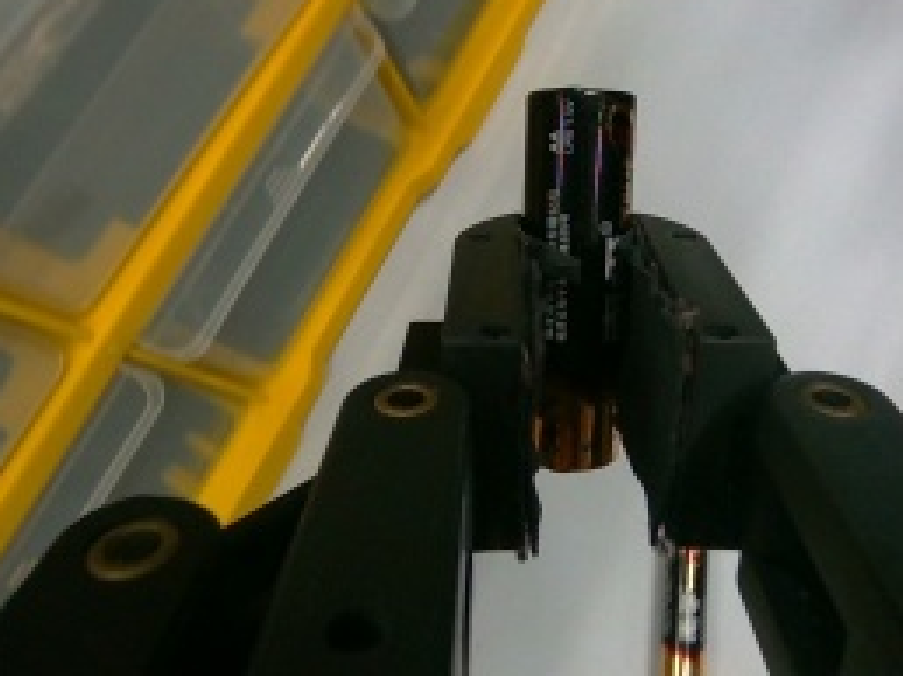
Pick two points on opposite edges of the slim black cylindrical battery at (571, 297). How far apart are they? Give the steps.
Actual span ~ 4.7 cm
Edges: (563, 468), (582, 90)
Span in the image = sqrt((582 - 563)**2 + (468 - 90)**2) = 378 px
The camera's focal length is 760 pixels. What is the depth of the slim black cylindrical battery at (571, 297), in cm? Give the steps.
Depth = focal length * actual span / span in the image = 760 * 4.7 / 378 = 9.4 cm
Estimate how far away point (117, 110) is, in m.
0.176
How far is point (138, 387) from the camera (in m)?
0.206
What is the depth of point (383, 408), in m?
0.069
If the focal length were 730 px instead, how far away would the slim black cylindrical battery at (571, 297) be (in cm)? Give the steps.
Depth = focal length * actual span / span in the image = 730 * 4.7 / 378 = 9.1 cm
